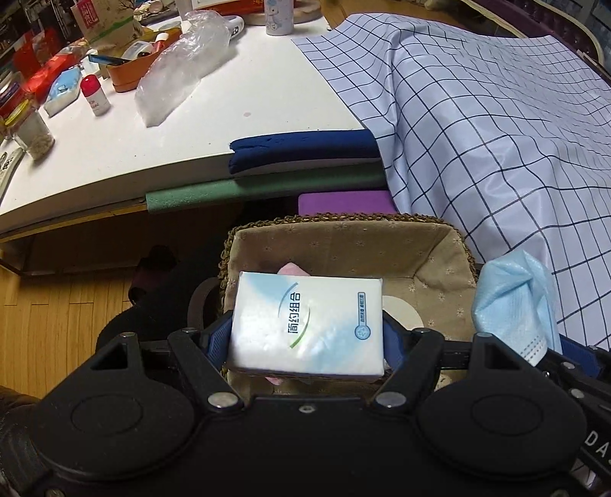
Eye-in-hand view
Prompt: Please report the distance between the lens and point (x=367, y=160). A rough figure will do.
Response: 14 in.

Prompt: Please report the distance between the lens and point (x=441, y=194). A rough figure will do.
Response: 11 in.

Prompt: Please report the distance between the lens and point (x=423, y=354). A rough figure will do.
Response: 3 in.

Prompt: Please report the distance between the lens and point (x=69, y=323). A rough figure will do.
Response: 20 in.

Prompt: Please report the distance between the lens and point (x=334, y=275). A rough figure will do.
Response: 12 in.

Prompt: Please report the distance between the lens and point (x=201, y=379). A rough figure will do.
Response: 3 in.

